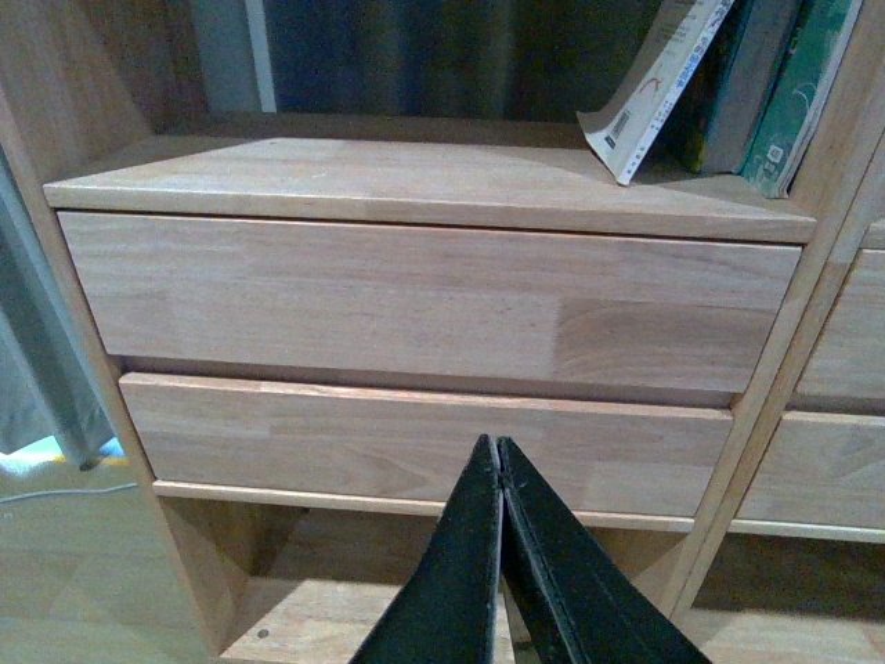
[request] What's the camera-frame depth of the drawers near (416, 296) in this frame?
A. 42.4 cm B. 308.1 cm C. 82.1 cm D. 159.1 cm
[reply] A
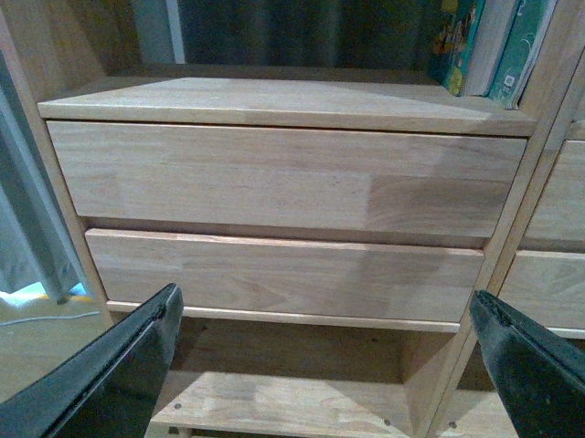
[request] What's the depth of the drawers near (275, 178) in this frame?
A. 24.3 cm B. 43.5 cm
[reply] B
